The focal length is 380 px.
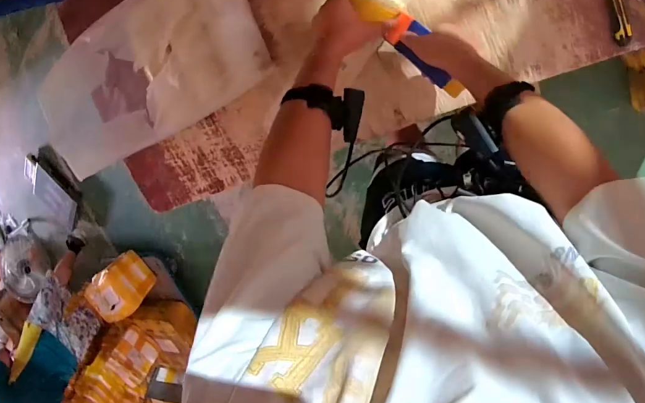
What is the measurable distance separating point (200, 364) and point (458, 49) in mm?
469

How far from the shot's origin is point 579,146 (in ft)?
1.026

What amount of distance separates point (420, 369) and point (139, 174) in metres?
0.883

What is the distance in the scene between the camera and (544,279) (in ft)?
0.884

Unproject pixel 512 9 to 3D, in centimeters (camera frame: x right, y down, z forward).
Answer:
(33.0, -34.3, 55.6)

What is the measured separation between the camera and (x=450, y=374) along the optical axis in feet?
0.680

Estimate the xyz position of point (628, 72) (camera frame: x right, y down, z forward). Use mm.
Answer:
(1131, -460, 1020)

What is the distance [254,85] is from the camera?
0.661 meters

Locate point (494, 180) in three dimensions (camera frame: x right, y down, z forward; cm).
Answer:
(22.6, -2.4, 46.8)

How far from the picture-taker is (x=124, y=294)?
1693 mm

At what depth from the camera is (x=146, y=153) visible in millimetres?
866

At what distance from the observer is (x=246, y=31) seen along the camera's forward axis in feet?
1.993

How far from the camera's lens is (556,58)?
58.0 cm

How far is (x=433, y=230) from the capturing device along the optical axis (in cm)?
37.1

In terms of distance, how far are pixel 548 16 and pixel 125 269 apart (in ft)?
6.334
